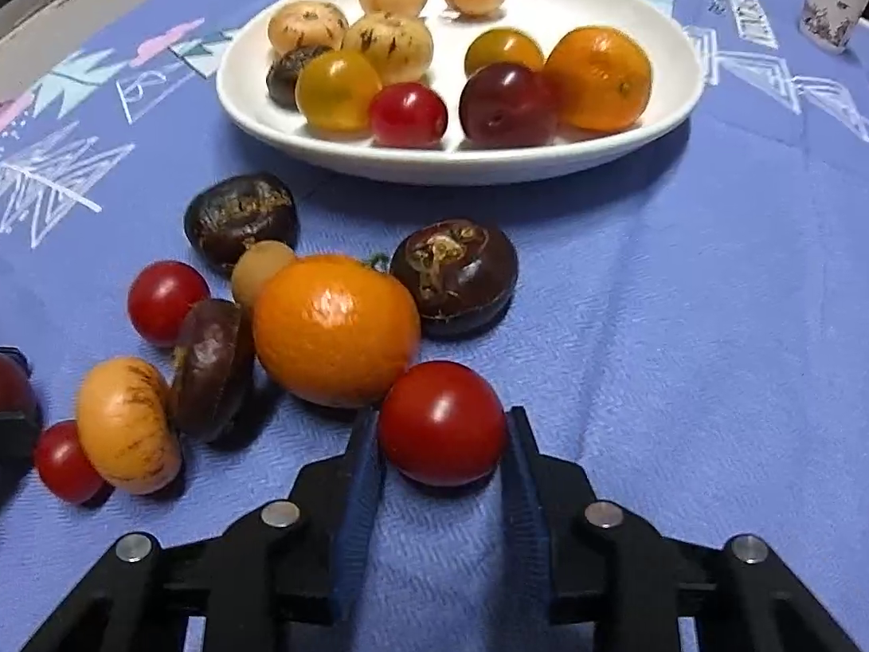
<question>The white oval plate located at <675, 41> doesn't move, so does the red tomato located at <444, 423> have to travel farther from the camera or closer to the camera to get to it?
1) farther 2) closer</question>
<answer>1)</answer>
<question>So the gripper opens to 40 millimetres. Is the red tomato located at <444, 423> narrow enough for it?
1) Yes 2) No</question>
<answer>1)</answer>
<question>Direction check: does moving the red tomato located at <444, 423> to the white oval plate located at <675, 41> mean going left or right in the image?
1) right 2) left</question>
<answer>1)</answer>
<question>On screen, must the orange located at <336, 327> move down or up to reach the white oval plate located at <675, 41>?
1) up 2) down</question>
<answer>1)</answer>
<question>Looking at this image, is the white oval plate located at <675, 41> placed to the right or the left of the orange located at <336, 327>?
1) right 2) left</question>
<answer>1)</answer>
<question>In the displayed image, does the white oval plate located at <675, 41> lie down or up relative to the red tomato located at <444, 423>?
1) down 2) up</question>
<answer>2)</answer>
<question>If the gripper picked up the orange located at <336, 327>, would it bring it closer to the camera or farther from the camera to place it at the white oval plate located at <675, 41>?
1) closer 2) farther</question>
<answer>2)</answer>
